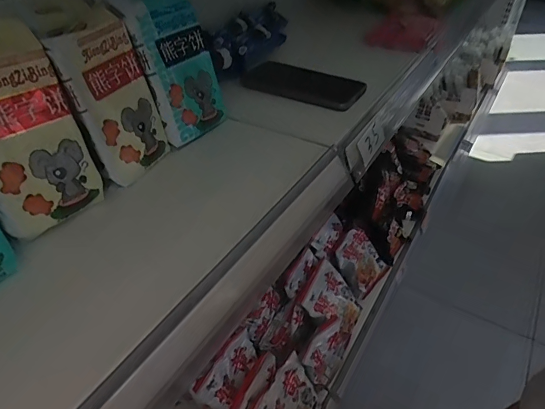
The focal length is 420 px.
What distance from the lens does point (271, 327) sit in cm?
77.5

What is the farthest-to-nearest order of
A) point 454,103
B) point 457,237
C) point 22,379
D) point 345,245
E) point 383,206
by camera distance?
point 454,103 → point 457,237 → point 383,206 → point 345,245 → point 22,379

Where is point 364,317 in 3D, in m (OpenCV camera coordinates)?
(0.197, 0.240, 0.901)

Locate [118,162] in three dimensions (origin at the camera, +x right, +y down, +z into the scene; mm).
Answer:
(-144, -39, 395)

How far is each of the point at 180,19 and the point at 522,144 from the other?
2093mm

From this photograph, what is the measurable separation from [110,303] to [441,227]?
47.18 inches

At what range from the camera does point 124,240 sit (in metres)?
0.384

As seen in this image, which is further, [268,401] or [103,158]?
[268,401]

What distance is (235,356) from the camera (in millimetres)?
709

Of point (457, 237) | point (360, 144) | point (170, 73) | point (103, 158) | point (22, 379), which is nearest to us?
point (22, 379)

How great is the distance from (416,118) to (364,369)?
958 mm

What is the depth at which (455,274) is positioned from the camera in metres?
1.401

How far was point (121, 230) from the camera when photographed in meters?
0.388

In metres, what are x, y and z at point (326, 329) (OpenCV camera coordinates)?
(0.097, 0.223, 0.754)

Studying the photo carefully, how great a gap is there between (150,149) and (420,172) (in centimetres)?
106.3

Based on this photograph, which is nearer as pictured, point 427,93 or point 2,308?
point 2,308

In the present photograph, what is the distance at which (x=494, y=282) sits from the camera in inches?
54.87

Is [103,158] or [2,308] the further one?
[103,158]

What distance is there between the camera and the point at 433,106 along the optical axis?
60.36 inches

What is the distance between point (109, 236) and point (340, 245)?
62.2 centimetres

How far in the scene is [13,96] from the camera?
321 mm

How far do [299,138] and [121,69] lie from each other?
0.651 feet

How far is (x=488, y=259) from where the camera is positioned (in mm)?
1384
